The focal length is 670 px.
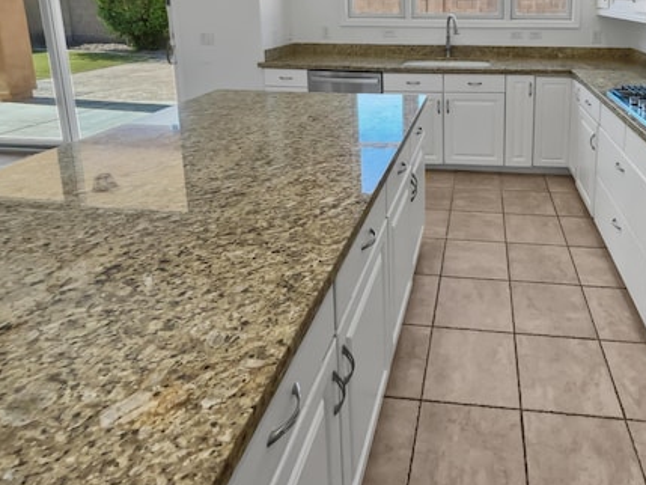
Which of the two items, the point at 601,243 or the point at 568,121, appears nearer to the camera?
the point at 601,243

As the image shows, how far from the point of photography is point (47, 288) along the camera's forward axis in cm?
121

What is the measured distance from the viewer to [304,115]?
9.27 feet

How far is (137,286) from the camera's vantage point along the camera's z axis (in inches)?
47.6

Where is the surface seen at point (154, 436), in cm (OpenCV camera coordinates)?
(-20, 23, 80)

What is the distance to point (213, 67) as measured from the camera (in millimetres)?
5479

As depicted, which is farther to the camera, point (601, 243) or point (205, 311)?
point (601, 243)

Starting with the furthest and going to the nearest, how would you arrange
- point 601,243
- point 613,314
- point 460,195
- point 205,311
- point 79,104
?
point 79,104 > point 460,195 > point 601,243 > point 613,314 > point 205,311

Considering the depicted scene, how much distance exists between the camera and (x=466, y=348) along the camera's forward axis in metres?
2.74

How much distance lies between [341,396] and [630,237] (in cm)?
198

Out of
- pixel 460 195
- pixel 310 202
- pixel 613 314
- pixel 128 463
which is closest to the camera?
pixel 128 463

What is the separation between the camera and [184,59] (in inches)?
219

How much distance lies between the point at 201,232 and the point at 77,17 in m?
5.58

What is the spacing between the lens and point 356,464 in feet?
5.72

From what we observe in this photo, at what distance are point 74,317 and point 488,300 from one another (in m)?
2.37

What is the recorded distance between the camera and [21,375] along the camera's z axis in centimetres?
93

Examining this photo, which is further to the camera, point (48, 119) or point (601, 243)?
point (48, 119)

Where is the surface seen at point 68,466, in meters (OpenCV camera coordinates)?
(-0.28, 0.24, 0.75)

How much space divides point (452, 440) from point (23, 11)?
5.84m

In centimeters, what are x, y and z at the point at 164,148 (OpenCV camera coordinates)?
(-54, -32, 230)

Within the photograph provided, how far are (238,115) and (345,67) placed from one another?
7.95 ft

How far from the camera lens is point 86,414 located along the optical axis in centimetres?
84

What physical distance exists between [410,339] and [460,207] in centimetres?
189
